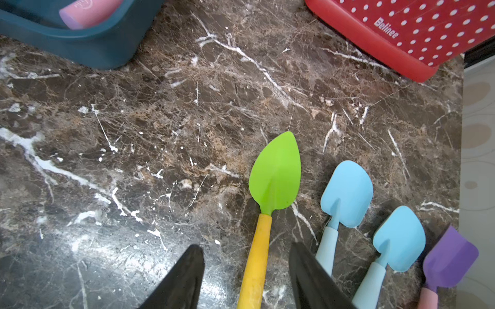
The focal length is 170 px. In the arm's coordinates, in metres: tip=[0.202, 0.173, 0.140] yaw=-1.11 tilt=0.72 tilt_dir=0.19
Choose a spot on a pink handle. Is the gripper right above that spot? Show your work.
Pink handle: pixel (428, 297)
Going straight down, the gripper lands at: (224, 220)
Offset right in the picture: about 0.302 m
Offset up in the picture: about -0.106 m
Picture right, in the arm's axes = (cos(yaw), sin(yaw)) = (cos(-1.11), sin(-1.11)) = (0.445, -0.896)
Picture up, in the arm's axes = (-sin(yaw), cos(yaw)) = (0.896, 0.445)
Move = offset right * picture right + offset up * picture up = 0.302 * (0.445, -0.896) + (-0.106) * (0.896, 0.445) = (0.039, -0.318) m
New position = tip + move = (0.202, 0.173) + (0.039, -0.318) = (0.241, -0.145) m
Length of the move = sqrt(0.039^2 + (-0.318)^2) = 0.320 m
Lined up (within 0.02 m)? 0.320 >= 0.02, so no
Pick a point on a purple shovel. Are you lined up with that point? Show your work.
Purple shovel: pixel (437, 268)
Going straight down, the gripper lands at: (224, 220)
Offset right in the picture: about 0.327 m
Offset up in the picture: about -0.071 m
Picture right, in the arm's axes = (cos(yaw), sin(yaw)) = (cos(-1.11), sin(-1.11)) = (0.445, -0.896)
Picture up, in the arm's axes = (-sin(yaw), cos(yaw)) = (0.896, 0.445)
Move = offset right * picture right + offset up * picture up = 0.327 * (0.445, -0.896) + (-0.071) * (0.896, 0.445) = (0.082, -0.325) m
New position = tip + move = (0.202, 0.173) + (0.082, -0.325) = (0.284, -0.152) m
Length of the move = sqrt(0.082^2 + (-0.325)^2) = 0.335 m
Lined up (within 0.02 m)? 0.335 >= 0.02, so no
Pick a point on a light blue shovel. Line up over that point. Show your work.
Light blue shovel: pixel (399, 239)
Going straight down, the gripper lands at: (224, 220)
Offset right in the picture: about 0.259 m
Offset up in the picture: about -0.029 m
Picture right, in the arm's axes = (cos(yaw), sin(yaw)) = (cos(-1.11), sin(-1.11)) = (0.445, -0.896)
Picture up, in the arm's axes = (-sin(yaw), cos(yaw)) = (0.896, 0.445)
Move = offset right * picture right + offset up * picture up = 0.259 * (0.445, -0.896) + (-0.029) * (0.896, 0.445) = (0.089, -0.245) m
New position = tip + move = (0.202, 0.173) + (0.089, -0.245) = (0.291, -0.072) m
Length of the move = sqrt(0.089^2 + (-0.245)^2) = 0.261 m
Lined up before moving (within 0.02 m)? 0.261 >= 0.02, so no
